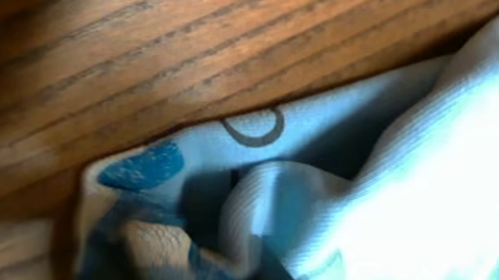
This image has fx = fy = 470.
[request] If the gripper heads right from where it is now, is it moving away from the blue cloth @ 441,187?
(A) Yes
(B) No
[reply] B
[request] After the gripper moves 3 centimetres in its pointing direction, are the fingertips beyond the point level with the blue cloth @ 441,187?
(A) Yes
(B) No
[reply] A
